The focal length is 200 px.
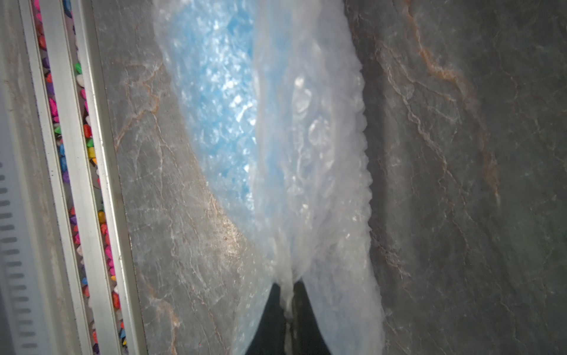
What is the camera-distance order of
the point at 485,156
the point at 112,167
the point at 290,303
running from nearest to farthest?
the point at 290,303 < the point at 485,156 < the point at 112,167

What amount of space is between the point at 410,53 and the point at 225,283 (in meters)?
0.22

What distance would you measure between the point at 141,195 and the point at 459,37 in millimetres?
274

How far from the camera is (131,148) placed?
0.557 feet

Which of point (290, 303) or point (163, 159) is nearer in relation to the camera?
point (290, 303)

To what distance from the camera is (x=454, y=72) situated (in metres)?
0.14

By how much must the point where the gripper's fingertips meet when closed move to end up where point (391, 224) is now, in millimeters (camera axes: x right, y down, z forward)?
(82, -13, 60)

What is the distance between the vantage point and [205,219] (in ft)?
0.55

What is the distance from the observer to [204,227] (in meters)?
0.17

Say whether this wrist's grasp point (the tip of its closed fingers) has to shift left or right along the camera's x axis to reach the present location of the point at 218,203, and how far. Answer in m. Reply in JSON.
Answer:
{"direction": "left", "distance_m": 0.056}

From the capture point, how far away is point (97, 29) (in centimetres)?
16.6

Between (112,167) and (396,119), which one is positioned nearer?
(396,119)

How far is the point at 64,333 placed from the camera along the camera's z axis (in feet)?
0.62

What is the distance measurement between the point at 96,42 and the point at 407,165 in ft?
0.89

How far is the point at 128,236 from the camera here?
17.5 centimetres

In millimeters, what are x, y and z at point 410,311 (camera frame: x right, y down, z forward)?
(100, 103, 157)

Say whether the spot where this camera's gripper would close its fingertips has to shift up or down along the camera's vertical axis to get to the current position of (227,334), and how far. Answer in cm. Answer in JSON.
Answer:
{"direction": "down", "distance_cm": 8.0}

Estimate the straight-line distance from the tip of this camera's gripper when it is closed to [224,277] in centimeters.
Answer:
9.6

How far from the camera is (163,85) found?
164 mm

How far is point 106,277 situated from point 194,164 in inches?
5.28

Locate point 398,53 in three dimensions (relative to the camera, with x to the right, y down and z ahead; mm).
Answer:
(84, -82, 147)

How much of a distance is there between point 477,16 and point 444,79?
0.04 metres

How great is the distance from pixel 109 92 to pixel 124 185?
7.4cm

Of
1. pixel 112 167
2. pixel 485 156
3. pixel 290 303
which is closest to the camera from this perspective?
pixel 290 303

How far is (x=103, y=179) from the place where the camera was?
0.573ft

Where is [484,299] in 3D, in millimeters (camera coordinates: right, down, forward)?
(153, 91, 152)

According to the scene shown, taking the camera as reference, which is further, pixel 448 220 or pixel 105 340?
pixel 105 340
